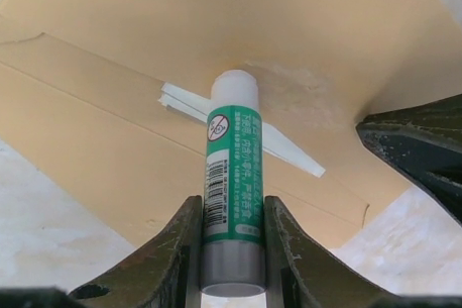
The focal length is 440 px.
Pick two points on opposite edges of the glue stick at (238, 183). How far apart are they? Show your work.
Actual size ≈ 1.7 cm
Opposite edges: (206, 183), (261, 183)
Size in pixels = 261 − 206 = 55 px
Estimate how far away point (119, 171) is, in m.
0.180
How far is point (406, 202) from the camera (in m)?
0.264
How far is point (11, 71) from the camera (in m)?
0.141
